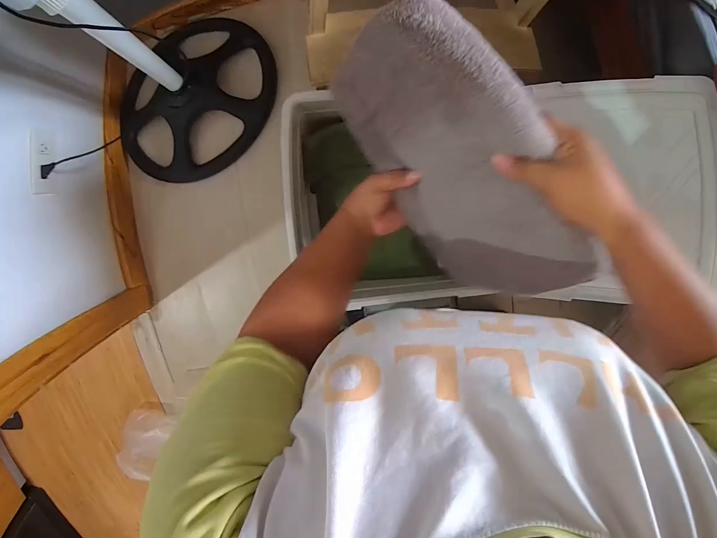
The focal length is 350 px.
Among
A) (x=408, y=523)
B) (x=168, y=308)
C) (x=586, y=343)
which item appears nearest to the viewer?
(x=408, y=523)

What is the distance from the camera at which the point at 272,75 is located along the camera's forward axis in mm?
706

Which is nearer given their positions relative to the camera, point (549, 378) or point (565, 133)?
point (549, 378)

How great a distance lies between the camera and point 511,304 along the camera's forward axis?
0.836 meters

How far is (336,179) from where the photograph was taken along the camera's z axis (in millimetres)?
642

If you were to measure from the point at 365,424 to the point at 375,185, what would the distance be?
11.86 inches

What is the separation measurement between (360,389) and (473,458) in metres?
0.074

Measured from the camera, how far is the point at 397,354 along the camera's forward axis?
8.36 inches

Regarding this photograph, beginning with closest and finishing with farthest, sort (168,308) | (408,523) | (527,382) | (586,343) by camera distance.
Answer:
1. (408,523)
2. (527,382)
3. (586,343)
4. (168,308)

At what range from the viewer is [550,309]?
743 millimetres

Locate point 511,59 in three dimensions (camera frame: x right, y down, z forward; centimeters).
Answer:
(29.8, -44.4, 58.8)

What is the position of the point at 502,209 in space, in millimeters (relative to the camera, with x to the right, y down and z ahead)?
(124, -53, 285)

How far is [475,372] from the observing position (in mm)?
193

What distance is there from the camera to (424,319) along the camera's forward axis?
24.0 centimetres

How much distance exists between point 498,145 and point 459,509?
239 mm

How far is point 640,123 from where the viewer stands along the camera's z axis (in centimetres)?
38.9

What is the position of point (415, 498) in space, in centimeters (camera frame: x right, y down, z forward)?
(2.2, 10.5, 13.5)

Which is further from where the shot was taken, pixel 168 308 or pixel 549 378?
pixel 168 308

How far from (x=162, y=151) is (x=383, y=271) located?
1.892 feet

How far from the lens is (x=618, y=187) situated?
0.710 ft

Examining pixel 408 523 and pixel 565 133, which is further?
pixel 565 133

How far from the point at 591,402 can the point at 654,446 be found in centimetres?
5.1

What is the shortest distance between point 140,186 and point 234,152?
0.868 ft
